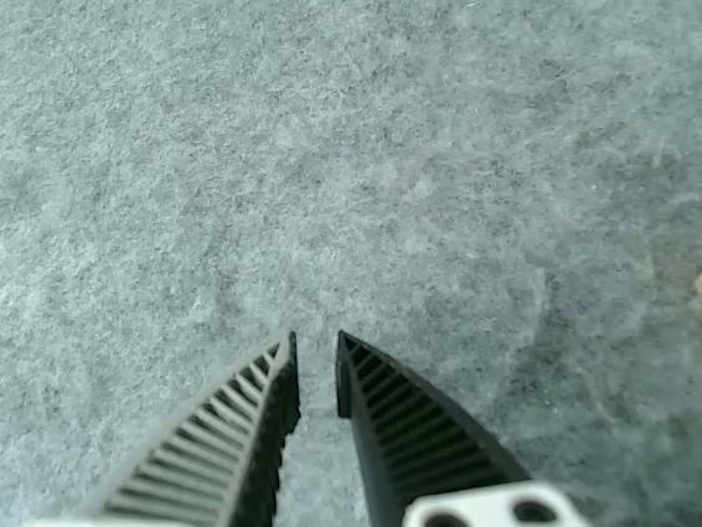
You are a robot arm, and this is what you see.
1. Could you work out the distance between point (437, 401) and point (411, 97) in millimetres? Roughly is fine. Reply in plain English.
The segment joining point (437, 401) and point (411, 97) has a length of 112 mm.
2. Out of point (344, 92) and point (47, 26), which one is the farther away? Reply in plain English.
For point (344, 92) versus point (47, 26), the deeper object is point (47, 26).
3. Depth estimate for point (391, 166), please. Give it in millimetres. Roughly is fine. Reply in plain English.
Point (391, 166) sits 176 mm from the camera.
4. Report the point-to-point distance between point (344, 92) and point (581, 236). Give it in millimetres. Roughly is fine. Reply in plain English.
The real-world distance between point (344, 92) and point (581, 236) is approximately 90 mm.
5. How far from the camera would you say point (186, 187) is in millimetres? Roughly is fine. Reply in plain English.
Point (186, 187) is at a depth of 195 mm.
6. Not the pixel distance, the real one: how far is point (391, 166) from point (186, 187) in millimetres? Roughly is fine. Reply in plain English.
Point (391, 166) and point (186, 187) sit about 73 mm from each other.
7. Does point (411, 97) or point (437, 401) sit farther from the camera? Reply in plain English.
Of point (411, 97) and point (437, 401), the one sitting further away is point (411, 97).
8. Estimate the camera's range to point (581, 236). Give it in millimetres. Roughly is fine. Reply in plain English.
Measured from the camera, point (581, 236) is 156 mm away.
